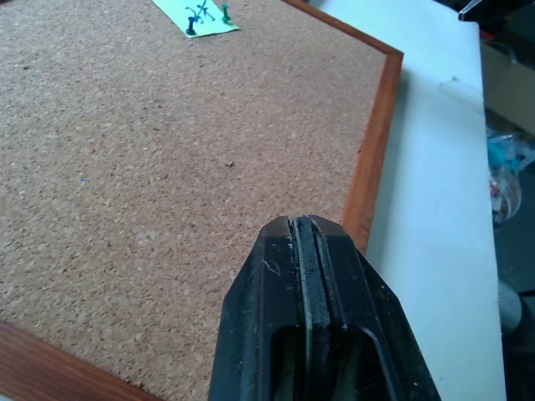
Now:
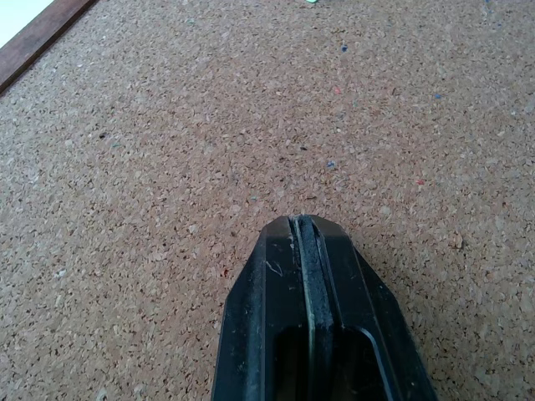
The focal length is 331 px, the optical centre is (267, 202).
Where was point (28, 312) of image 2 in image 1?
out of view
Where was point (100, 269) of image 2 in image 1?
[6, 135]
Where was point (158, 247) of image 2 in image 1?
[51, 132]
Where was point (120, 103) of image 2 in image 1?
[43, 54]
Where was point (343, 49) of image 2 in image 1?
[201, 66]
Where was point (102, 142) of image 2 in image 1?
[23, 71]
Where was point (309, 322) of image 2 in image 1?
on the gripper
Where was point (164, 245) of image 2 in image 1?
[56, 132]
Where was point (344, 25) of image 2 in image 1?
[206, 55]
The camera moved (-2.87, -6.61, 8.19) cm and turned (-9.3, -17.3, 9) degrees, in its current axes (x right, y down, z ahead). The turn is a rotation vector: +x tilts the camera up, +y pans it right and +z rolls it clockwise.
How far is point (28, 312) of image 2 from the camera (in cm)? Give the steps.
In image 1: out of view, so can't triangulate
Estimated depth ~ 10.0 cm
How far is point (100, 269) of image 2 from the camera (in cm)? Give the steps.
In image 1: (6, 135)
Lens distortion: small
With the camera's turn undone = (6, 135) rotated by (9.3, 17.3, -9) degrees = (125, 123)
Disparity in y = 123 - 269 = -146 px
Pixels from centre = 123 - 202 = -79 px
Depth = (focal length * move down - pixels from centre * move ahead) / disparity = (331 * (-6.61) - (-79) * 8.19) / (-146) = (-2187.91 - (-647.01)) / (-146) = -1540.9 / (-146) = 10.6 cm
